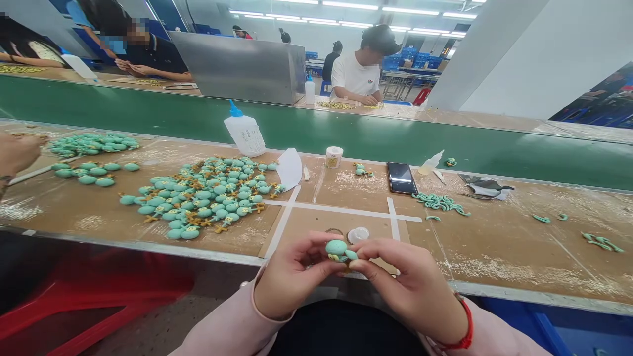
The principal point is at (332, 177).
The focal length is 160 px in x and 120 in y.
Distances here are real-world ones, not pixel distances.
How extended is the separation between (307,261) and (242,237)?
7.19 inches

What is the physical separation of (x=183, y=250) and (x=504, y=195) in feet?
2.719

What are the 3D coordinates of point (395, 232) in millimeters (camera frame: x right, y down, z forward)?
(138, 161, 345)

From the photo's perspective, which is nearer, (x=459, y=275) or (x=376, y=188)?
(x=459, y=275)

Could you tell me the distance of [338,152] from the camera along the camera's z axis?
459 millimetres

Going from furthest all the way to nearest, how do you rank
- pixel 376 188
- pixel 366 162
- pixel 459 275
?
pixel 366 162, pixel 376 188, pixel 459 275

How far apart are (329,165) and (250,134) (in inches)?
10.04

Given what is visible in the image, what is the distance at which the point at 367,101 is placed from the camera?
45.33 inches

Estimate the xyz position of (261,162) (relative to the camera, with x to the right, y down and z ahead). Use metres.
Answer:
(-0.221, -0.064, 0.486)

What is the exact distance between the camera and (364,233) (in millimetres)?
295

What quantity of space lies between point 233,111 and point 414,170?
0.582 metres

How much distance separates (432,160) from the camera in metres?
0.486

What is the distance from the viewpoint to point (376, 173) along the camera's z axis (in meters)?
0.508

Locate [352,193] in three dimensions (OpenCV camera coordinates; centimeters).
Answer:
(5.4, 5.6, 42.7)

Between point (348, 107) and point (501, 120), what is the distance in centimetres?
127.2

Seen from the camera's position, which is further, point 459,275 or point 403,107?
point 403,107

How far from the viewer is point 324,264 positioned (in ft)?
0.590

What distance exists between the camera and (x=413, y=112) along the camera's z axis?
1111 millimetres

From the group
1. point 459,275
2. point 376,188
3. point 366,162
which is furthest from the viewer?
point 366,162

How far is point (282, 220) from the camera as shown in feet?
1.134

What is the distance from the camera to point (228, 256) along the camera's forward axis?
0.285 metres

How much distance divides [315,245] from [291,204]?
205mm
